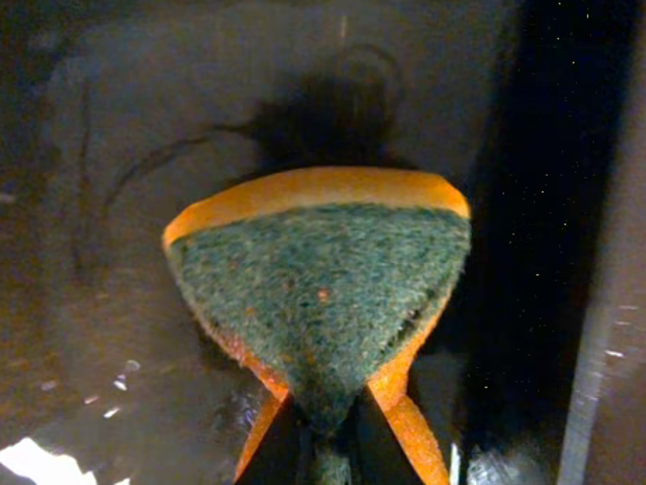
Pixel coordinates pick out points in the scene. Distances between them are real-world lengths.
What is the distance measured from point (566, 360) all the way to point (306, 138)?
0.09 meters

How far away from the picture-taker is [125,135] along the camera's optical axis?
0.366 feet

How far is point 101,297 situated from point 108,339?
1.2 centimetres

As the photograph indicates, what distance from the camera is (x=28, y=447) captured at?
128mm

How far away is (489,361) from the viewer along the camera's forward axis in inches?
4.74

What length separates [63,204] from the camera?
115 mm

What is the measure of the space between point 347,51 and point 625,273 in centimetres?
9.1

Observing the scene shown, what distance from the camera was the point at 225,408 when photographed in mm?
124

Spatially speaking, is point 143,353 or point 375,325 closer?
point 375,325

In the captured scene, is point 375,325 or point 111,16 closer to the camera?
point 375,325

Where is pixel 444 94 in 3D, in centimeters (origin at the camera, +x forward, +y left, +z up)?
(10.8, -2.9, 3.5)

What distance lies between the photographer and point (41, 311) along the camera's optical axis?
4.74 inches

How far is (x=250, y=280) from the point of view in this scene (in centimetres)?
8.3

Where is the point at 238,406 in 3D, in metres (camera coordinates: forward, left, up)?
(0.124, 0.023, -0.045)

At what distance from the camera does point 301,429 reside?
0.07 meters

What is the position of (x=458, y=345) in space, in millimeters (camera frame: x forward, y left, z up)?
(120, -36, -27)

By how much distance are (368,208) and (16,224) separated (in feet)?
0.30

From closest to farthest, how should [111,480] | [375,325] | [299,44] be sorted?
1. [375,325]
2. [299,44]
3. [111,480]

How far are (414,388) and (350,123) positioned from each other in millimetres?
71

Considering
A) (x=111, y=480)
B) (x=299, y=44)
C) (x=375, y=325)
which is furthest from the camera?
(x=111, y=480)

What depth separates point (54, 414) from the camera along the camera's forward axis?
12.6 centimetres

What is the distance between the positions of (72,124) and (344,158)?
0.07 meters
